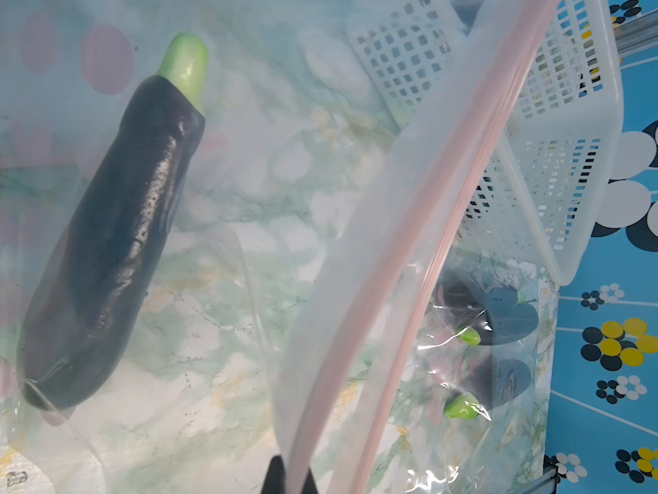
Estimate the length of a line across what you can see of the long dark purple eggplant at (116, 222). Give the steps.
True size ≈ 4.1 cm
Edge pixels: (77, 207), (165, 242)
Size in pixels = √((165 − 77)² + (242 − 207)²) = 95 px
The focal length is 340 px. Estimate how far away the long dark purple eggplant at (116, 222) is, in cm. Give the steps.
Distance from the camera = focal length × true size / size in pixels = 340 × 4.1 / 95 = 14.7 cm
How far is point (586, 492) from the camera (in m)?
0.614
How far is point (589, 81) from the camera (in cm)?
39.8
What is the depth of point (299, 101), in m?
0.280
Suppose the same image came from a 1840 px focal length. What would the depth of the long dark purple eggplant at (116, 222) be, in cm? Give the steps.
Distance from the camera = focal length × true size / size in pixels = 1840 × 4.1 / 95 = 79.4 cm
